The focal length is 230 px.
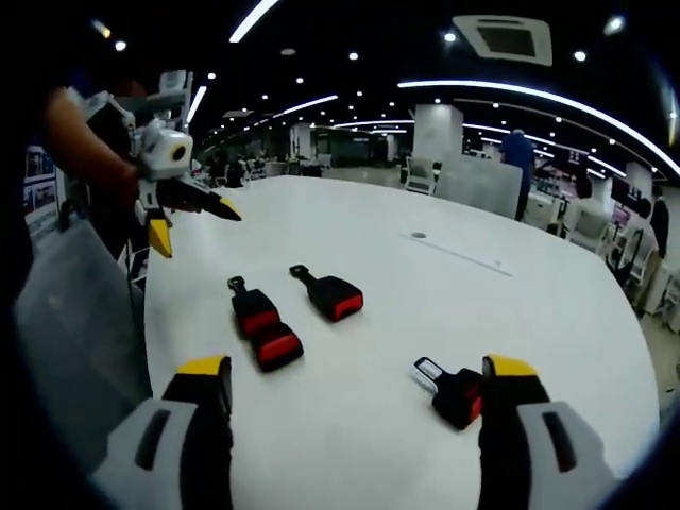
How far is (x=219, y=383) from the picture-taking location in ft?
0.251

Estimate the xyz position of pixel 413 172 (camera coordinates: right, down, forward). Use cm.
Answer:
(92.0, -123.7, 284.3)

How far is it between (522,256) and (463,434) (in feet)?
1.745

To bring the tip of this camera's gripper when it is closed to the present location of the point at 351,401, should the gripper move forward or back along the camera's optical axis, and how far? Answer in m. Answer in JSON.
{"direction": "forward", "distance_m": 0.054}

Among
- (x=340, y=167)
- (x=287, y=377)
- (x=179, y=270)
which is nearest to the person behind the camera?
(x=287, y=377)

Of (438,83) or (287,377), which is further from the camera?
(438,83)

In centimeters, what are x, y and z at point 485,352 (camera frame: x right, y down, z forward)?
(16.9, 11.1, 22.3)

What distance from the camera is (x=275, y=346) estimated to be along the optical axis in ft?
0.667

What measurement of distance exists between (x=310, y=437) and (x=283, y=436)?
0.078ft

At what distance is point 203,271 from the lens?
369 millimetres

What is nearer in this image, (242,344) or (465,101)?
(242,344)

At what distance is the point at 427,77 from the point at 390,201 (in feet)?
14.946

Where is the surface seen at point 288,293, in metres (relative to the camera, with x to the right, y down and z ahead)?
(-0.087, 0.047, 0.324)

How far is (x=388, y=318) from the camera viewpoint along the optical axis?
285 millimetres

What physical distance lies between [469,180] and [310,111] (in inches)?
247.90

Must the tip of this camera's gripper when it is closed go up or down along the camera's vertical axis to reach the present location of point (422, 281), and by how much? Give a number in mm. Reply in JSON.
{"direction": "up", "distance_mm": 30}

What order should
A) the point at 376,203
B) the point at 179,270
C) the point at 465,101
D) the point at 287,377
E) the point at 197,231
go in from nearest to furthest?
the point at 287,377 → the point at 179,270 → the point at 197,231 → the point at 376,203 → the point at 465,101

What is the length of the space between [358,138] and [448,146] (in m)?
2.744

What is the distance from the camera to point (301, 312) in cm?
28.9

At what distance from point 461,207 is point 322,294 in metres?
0.881

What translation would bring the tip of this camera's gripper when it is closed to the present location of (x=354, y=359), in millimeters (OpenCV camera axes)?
(4, 42, 99)

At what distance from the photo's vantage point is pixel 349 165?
603.6 centimetres

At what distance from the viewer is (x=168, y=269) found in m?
0.369

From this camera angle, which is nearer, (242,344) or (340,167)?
(242,344)

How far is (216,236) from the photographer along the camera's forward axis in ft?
1.732

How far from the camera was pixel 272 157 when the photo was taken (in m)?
5.789

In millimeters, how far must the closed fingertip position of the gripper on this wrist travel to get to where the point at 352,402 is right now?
85
